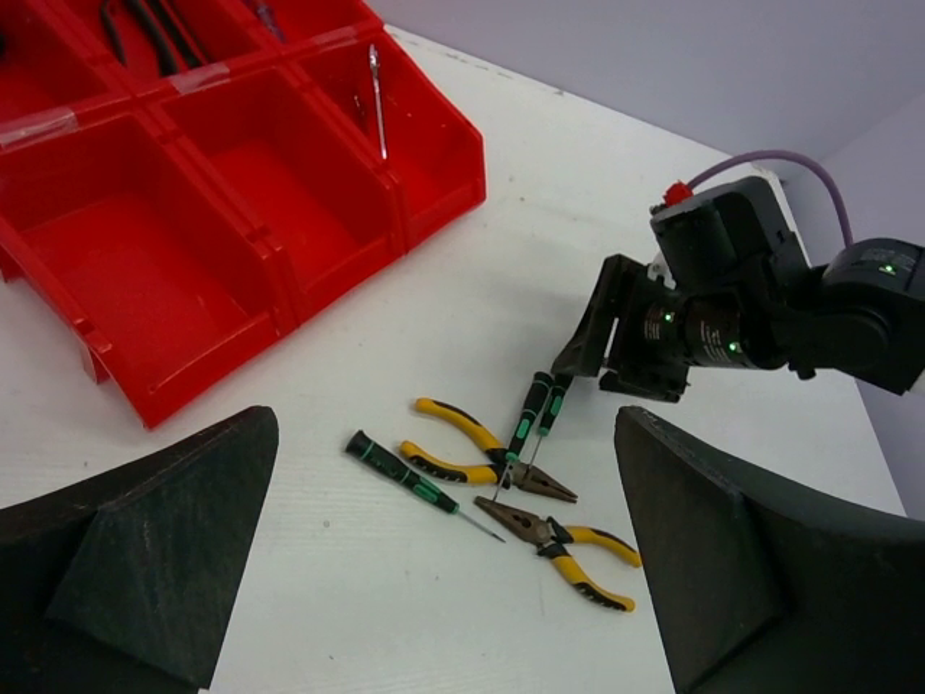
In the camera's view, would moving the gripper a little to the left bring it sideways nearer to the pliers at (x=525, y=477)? no
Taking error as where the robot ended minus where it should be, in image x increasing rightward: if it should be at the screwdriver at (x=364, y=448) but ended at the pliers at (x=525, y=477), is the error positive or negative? positive
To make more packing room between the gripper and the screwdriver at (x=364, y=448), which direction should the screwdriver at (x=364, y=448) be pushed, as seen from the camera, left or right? left
